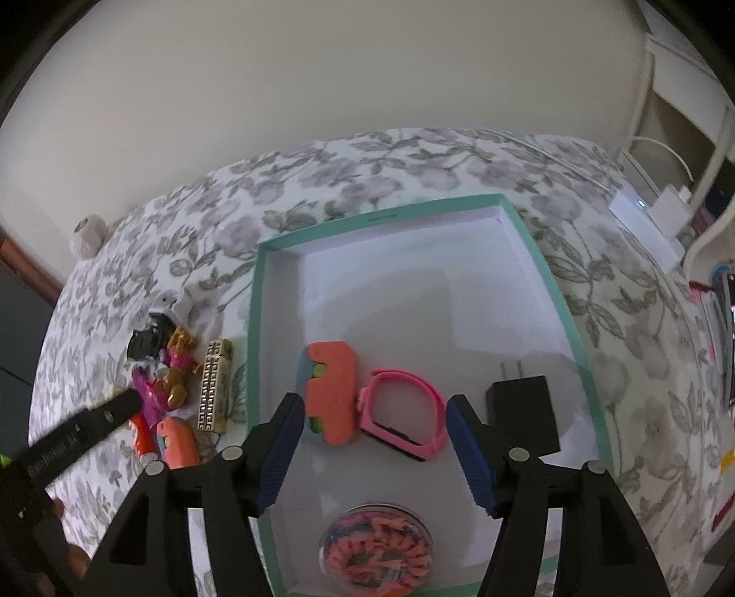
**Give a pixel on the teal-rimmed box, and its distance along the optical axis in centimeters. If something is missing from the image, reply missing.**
column 257, row 321, 21.2 cm

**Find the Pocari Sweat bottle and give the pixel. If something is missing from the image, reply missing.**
missing

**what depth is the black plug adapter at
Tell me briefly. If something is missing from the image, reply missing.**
Depth: 14.5 cm.

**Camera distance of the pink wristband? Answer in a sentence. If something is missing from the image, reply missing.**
The pink wristband sits about 18.3 cm away.

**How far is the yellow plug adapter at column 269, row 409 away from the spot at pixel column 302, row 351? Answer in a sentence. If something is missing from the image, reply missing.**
missing

